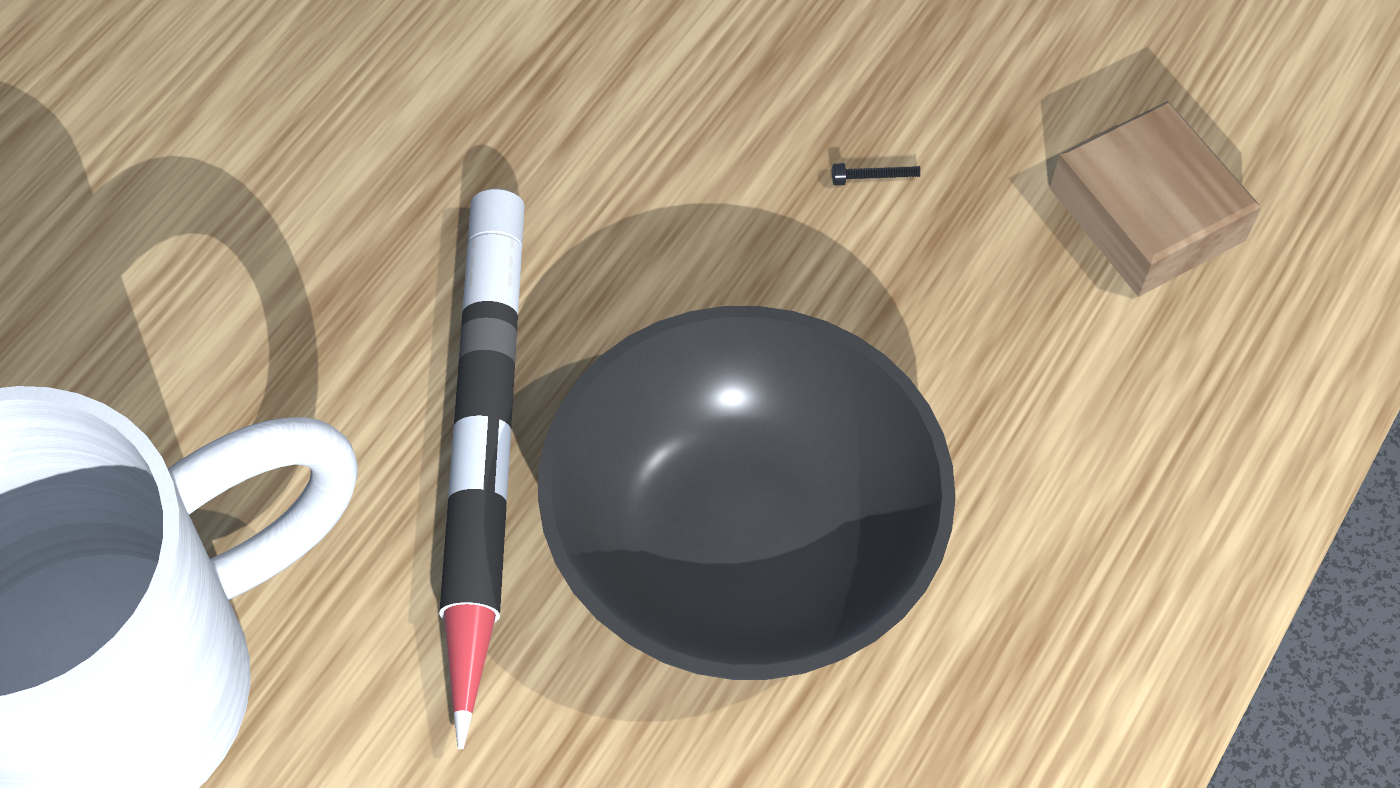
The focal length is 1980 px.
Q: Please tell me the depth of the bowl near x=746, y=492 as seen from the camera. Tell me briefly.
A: Roughly 46.5 cm.
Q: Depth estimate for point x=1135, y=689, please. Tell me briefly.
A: Roughly 44.7 cm.
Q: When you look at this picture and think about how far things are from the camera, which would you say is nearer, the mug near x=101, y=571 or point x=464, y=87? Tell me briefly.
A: That would be the mug near x=101, y=571.
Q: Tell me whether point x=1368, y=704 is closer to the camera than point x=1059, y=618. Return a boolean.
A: false
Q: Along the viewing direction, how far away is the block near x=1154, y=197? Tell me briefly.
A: It's about 49.2 cm away.
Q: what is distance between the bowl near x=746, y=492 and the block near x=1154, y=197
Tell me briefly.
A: My estimate is 12.8 cm.
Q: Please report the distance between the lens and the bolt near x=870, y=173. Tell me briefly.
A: The depth is 51.1 cm.
